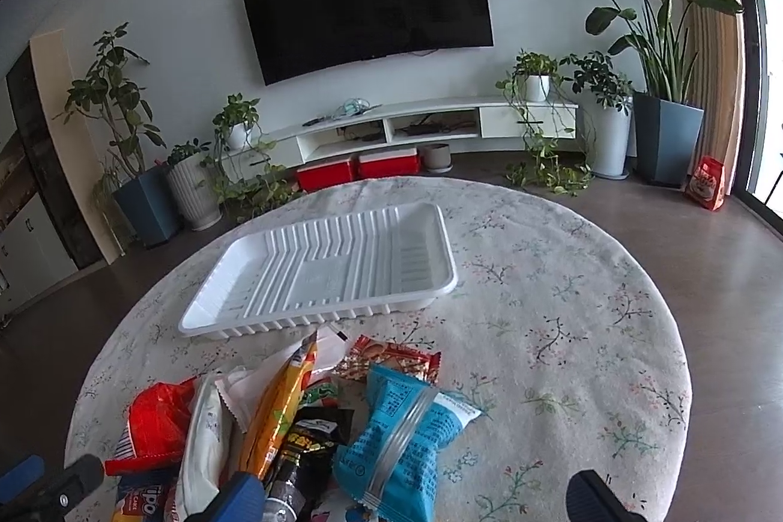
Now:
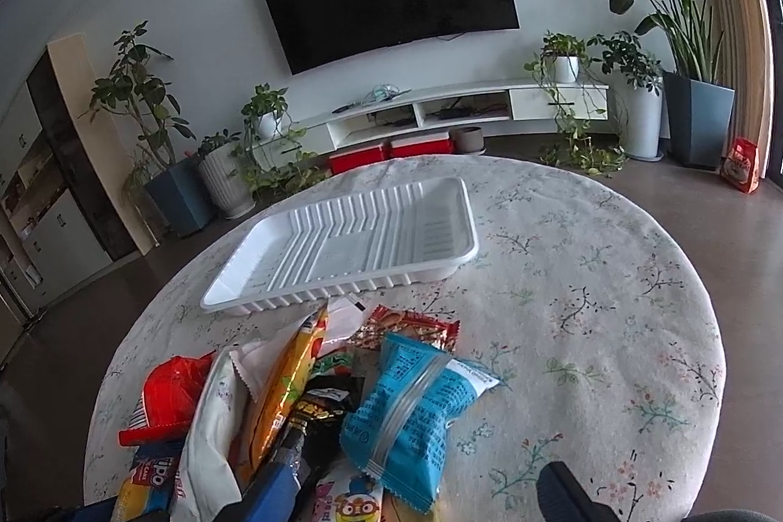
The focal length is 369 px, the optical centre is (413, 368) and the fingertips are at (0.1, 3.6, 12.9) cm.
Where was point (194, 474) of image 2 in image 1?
[191, 508]
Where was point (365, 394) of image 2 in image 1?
[356, 428]
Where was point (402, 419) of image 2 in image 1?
[397, 454]
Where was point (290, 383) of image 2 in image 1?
[281, 416]
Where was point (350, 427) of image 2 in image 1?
[345, 461]
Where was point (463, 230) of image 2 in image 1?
[441, 260]
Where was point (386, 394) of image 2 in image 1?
[380, 430]
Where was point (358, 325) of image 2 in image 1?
[341, 355]
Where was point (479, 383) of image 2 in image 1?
[464, 415]
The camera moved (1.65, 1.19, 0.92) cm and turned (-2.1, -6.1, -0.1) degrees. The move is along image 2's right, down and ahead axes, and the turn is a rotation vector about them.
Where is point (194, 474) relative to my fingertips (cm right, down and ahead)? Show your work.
Match in image 1: (191, 508)
Lens distortion: too large to triangulate
Depth ~ 16.7 cm
Right of the camera ~ -11.8 cm
Down from the camera ~ 5.7 cm
From the fingertips = (right, down, depth) - fingertips = (-11.8, 5.7, 16.7) - (0.1, 3.6, 12.9) = (-11.9, 2.1, 3.8) cm
If I closed now, would that point be between the fingertips? no
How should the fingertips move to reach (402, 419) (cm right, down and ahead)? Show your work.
Match in image 1: (397, 454)
Lens distortion: small
Without the rotation = (397, 454) rotated by (2.1, 6.1, 0.1) degrees = (436, 440)
Parallax in x = 436 - 402 = 34 px
Pixels from centre = 436 - 413 = 23 px
Depth = (focal length * move right - pixels from centre * move ahead) / parallax = (369 * 1.65 - 23 * 0.92) / 34 = (608.85 - 21.16) / 34 = 587.69 / 34 = 17.3 cm
Right of the camera = (x - centre x) * depth / focal length = (402 - 413) * 17.3 / 369 = -0.5 cm
Down from the camera = (y - centre y) * depth / focal length = (419 - 368) * 17.3 / 369 = 2.4 cm
From the fingertips = (right, down, depth) - fingertips = (-0.5, 2.4, 17.3) - (0.1, 3.6, 12.9) = (-0.6, -1.2, 4.4) cm
If I closed now, would that point be between the fingertips? no
